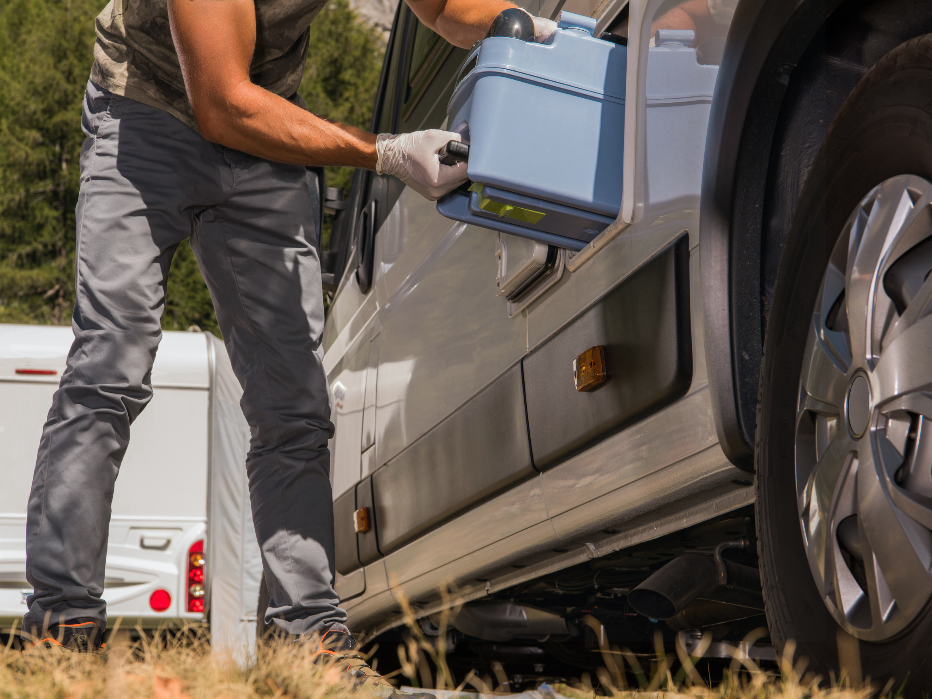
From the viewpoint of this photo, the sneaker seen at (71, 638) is 2.4 metres away.
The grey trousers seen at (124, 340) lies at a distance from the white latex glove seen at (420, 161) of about 0.7 metres.
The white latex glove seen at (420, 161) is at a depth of 2.6 metres.
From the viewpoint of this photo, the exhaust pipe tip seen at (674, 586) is 2.4 metres away.
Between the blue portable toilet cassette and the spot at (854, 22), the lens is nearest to the spot at (854, 22).
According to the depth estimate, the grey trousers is 2.6 metres from the camera.
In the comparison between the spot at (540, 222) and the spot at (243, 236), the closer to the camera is the spot at (540, 222).
